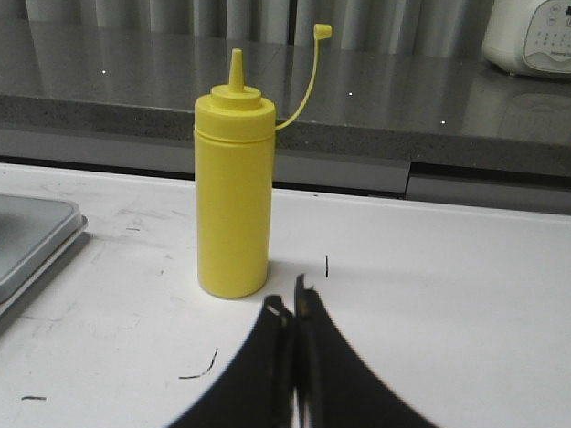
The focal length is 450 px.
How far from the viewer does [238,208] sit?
34.4cm

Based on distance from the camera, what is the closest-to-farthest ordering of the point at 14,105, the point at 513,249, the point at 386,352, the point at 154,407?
the point at 154,407, the point at 386,352, the point at 513,249, the point at 14,105

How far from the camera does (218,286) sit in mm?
384

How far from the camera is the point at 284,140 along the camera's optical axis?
0.557 meters

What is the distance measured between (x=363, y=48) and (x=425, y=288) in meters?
0.837

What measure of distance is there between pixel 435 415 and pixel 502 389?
0.060 meters

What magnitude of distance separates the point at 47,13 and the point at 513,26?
3.451ft

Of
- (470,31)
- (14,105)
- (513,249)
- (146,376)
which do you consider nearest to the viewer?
(146,376)

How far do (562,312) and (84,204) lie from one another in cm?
50.1

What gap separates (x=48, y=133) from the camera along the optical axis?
58.3 centimetres

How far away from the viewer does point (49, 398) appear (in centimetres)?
29.3

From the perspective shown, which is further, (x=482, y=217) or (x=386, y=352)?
(x=482, y=217)

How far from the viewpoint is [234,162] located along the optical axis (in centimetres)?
32.5

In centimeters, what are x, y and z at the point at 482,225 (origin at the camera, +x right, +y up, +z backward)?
(23.6, -1.4, -54.2)

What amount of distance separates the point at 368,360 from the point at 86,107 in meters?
0.443

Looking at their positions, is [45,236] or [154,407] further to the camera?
[45,236]

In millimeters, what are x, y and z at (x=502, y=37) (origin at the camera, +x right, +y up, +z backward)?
(429, 350, -894)

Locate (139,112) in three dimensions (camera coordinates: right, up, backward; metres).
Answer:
(-0.179, 0.124, -0.550)

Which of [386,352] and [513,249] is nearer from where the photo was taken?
[386,352]

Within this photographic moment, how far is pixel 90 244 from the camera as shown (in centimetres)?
45.1

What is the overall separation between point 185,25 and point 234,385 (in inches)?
46.53

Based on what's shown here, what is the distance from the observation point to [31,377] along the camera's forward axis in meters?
0.306

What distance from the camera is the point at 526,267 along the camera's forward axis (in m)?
0.470
